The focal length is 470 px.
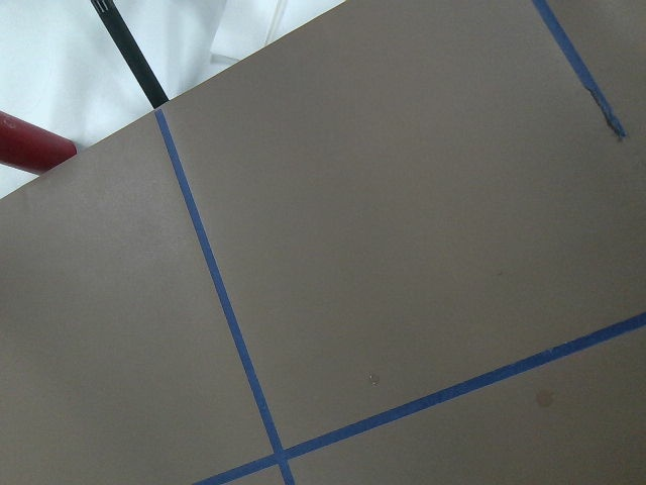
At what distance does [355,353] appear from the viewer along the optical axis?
452 millimetres

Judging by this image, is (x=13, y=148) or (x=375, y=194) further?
(x=13, y=148)

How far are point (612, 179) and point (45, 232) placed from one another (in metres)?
0.608

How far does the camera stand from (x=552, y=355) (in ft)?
1.335

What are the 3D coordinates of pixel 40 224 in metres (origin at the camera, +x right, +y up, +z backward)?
(-0.342, 0.025, -0.567)

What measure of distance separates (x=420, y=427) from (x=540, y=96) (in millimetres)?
324

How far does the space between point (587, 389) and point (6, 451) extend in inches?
24.50

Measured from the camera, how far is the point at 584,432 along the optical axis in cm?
39.4

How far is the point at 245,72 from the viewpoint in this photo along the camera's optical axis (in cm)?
51.8

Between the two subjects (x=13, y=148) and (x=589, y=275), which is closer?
(x=589, y=275)

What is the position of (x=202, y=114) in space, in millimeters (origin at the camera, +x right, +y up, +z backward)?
(-136, 146, -526)

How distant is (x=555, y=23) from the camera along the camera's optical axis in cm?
43.8

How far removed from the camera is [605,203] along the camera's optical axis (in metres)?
0.410

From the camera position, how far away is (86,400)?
52.3 centimetres

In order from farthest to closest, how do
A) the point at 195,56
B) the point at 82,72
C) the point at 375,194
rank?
the point at 82,72 → the point at 195,56 → the point at 375,194

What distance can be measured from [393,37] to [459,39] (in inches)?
2.60

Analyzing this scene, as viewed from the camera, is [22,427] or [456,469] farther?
[22,427]

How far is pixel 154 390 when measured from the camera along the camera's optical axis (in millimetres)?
502

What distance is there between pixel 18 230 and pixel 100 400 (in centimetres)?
23.6

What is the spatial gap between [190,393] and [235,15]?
49.2 cm

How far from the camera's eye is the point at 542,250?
41.9cm

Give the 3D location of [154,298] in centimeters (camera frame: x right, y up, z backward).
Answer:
(-18.5, -5.8, -51.5)

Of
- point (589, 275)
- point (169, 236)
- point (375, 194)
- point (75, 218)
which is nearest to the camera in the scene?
point (589, 275)
